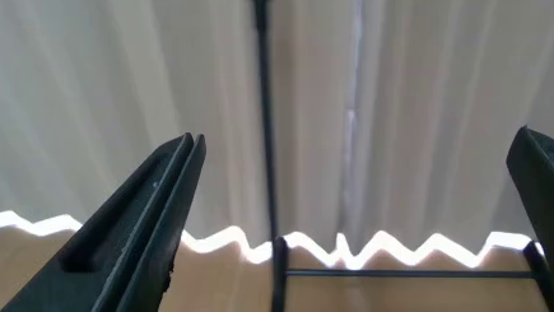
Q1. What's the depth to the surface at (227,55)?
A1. 0.872 m

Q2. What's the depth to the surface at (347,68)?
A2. 0.814 m

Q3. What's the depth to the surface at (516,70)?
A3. 0.780 m

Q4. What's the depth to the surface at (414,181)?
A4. 0.983 m

